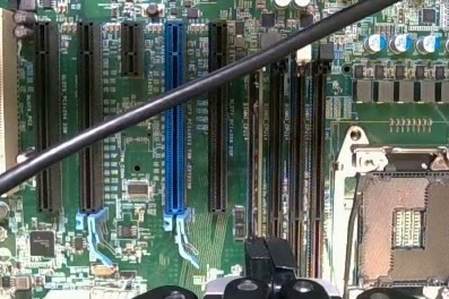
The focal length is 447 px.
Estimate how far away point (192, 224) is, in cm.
22.1
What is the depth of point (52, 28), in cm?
20.7
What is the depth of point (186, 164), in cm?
21.9
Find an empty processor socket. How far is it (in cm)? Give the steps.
Location: (408, 229)
Edge pixels: (408, 172), (408, 284)
Apparent size = 284 - 172 = 112 px
Physical size ≈ 5.7 cm
Distance = focal length · physical size / apparent size = 447 · 5.7 / 112 = 22.7 cm
